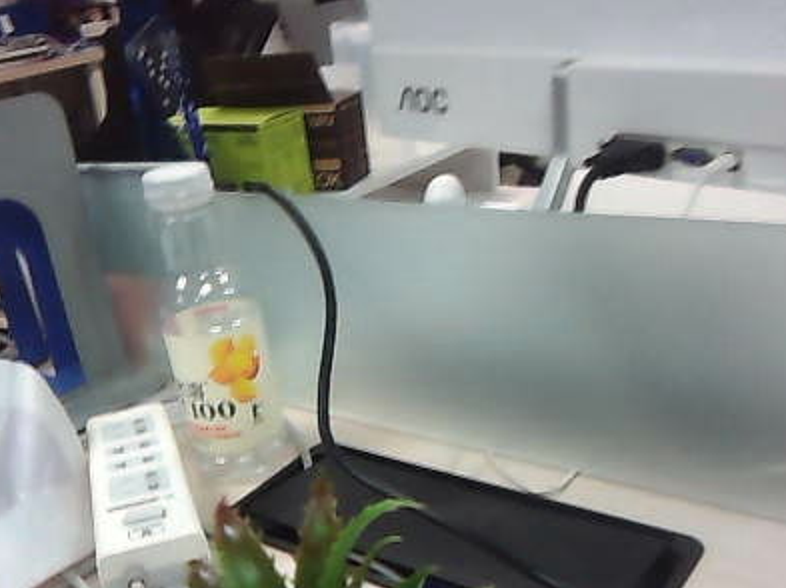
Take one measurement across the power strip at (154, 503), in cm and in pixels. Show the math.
Physical size ≈ 5.8 cm
Edges: (92, 508), (193, 500)
Size in the image = sqrt((193 - 92)^2 + (508 - 500)^2) = 101 px
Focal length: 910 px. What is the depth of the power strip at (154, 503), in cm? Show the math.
Depth = focal length * physical size / size in the image = 910 * 5.8 / 101 = 52.3 cm
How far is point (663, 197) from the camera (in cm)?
60.2
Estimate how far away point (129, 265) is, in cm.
74.1
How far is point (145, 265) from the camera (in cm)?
72.9
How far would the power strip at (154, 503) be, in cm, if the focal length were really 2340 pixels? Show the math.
Depth = focal length * physical size / size in the image = 2340 * 5.8 / 101 = 134.4 cm
